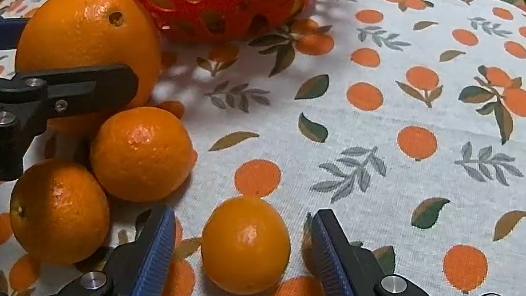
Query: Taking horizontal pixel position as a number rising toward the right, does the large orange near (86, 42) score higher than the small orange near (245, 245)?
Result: No
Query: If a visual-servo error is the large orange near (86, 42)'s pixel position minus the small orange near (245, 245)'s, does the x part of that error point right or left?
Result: Left
